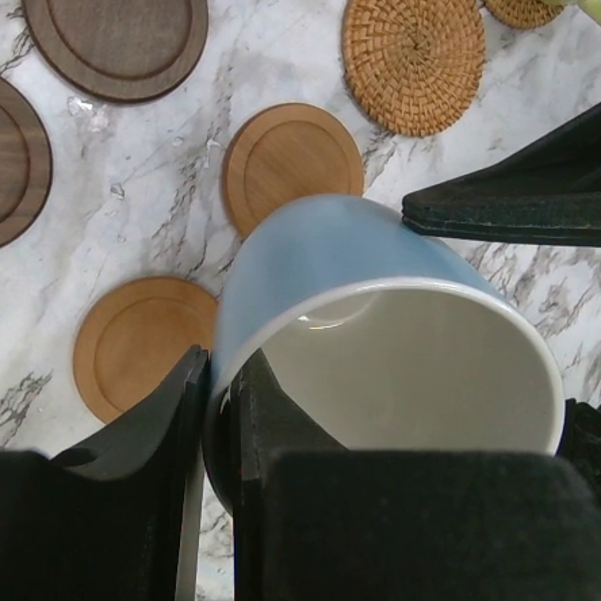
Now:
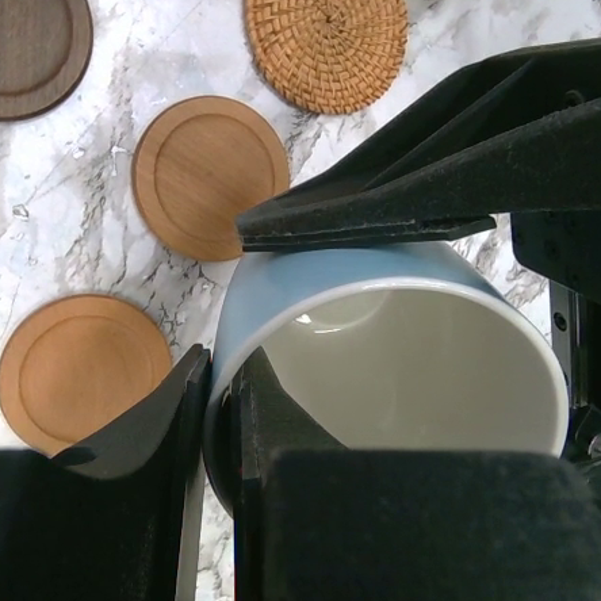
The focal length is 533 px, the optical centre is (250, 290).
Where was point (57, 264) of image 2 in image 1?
[143, 245]
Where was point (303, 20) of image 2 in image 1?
[394, 45]
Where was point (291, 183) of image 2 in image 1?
[364, 193]
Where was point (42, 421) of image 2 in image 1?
[110, 393]
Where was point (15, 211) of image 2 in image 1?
[112, 189]
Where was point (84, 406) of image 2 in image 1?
[150, 384]
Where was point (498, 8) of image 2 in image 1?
[564, 56]
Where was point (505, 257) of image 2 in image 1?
[540, 289]
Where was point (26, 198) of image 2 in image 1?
[124, 178]
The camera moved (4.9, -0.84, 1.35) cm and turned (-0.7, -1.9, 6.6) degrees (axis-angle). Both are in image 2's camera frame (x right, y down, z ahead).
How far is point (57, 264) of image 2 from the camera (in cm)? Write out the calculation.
Match in image 1: (143, 245)
Lens distortion: small
Corrected for the turn = (143, 245) rotated by (0.7, 1.9, -6.6) degrees = (156, 250)
Parallax in x = 156 − 57 = 99 px
Pixels from centre = 156 − 250 = -94 px
Depth = (focal length × move right − pixels from centre × move ahead) / parallax = (533 × 4.9 − (-94) × 1.35) / 99 = (2611.7 − (-126.9)) / 99 = 2738.6 / 99 = 27.7 cm
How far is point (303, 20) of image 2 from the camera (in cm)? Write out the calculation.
Match in image 1: (394, 45)
Lens distortion: small
Corrected for the turn = (394, 45) rotated by (0.7, 1.9, -6.6) degrees = (384, 19)
Parallax in x = 384 − 303 = 81 px
Pixels from centre = 384 − 250 = 134 px
Depth = (focal length × move right − pixels from centre × move ahead) / parallax = (533 × 4.9 − 134 × 1.35) / 81 = (2611.7 − 180.9) / 81 = 2430.8 / 81 = 30.0 cm
